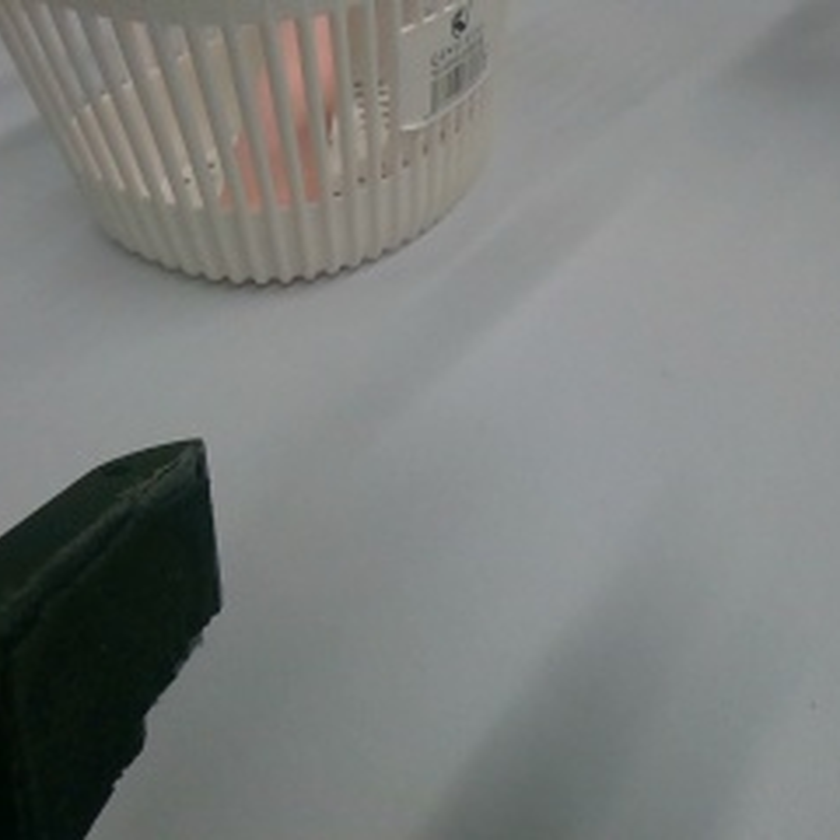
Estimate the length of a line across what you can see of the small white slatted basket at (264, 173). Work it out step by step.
Real span ≈ 12.9 cm
Edges: (57, 141), (488, 141)
Apparent span = 488 - 57 = 431 px
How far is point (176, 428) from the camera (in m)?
0.20
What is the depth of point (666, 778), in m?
0.16
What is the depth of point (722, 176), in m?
0.30
